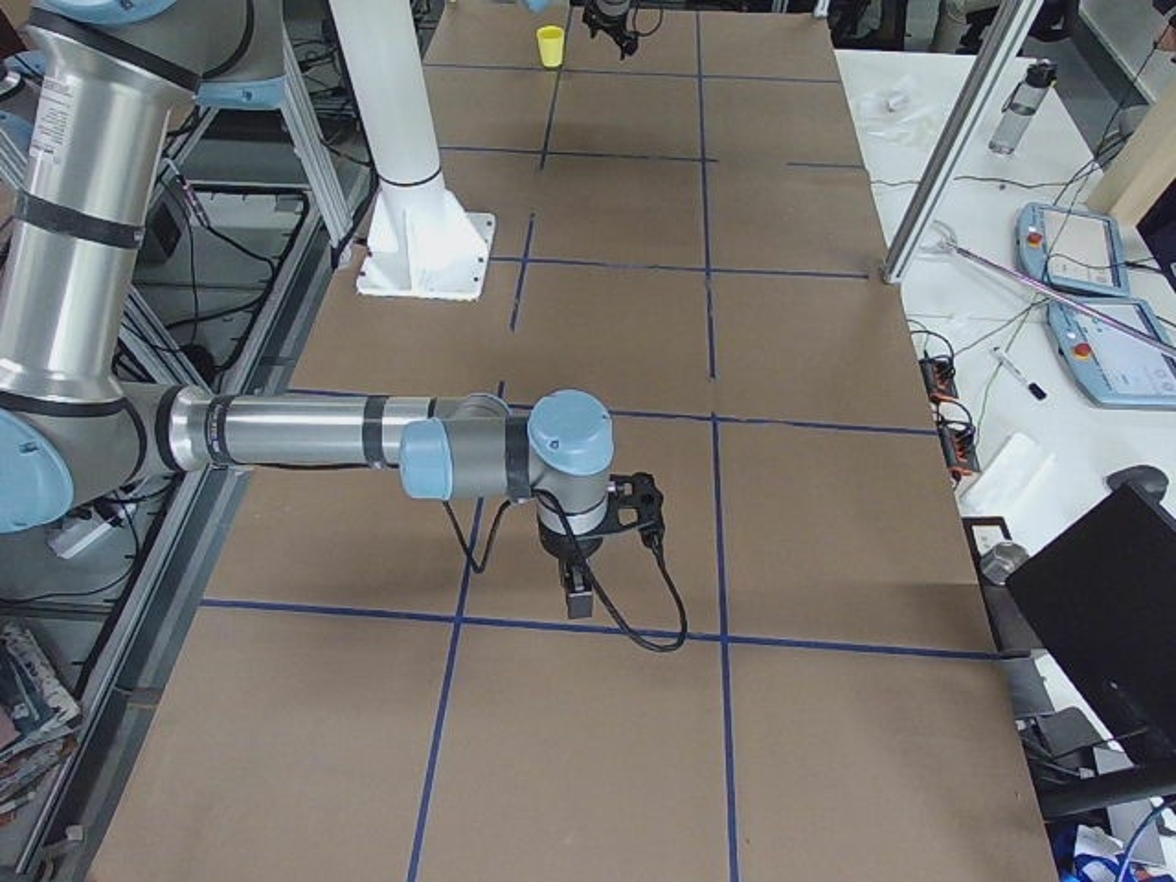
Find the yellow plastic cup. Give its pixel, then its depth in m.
(552, 37), 1.924 m
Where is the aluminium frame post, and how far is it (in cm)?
(1000, 59), 104.6 cm
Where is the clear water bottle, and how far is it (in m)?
(1026, 96), 1.808 m
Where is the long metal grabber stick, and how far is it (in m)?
(943, 237), 1.689 m
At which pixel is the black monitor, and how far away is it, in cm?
(1099, 594), 82.6 cm
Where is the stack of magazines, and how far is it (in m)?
(41, 715), 1.526 m
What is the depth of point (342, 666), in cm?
98.2
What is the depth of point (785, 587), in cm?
105.6
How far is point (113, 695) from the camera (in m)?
1.740
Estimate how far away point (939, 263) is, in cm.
163.1
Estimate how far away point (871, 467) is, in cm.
117.9
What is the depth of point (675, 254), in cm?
150.4
